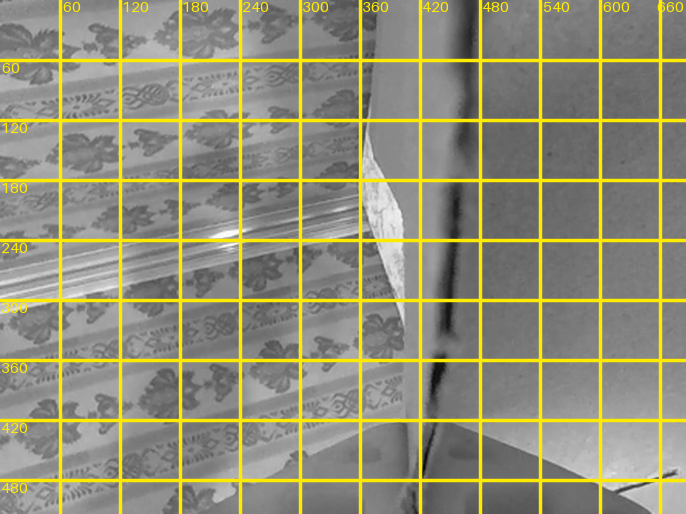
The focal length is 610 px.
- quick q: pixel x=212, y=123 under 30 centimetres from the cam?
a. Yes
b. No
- b
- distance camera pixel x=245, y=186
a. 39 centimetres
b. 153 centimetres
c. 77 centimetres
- c
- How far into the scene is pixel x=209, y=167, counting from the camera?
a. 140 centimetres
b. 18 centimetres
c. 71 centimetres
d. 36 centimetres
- c
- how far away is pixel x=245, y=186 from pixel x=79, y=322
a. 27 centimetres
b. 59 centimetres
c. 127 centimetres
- a
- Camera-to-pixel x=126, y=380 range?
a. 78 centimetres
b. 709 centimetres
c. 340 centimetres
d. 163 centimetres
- a
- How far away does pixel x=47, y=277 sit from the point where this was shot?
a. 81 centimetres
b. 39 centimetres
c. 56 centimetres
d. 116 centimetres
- a
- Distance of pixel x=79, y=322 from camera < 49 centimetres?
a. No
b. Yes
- a
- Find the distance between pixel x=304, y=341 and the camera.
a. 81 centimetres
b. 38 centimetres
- a
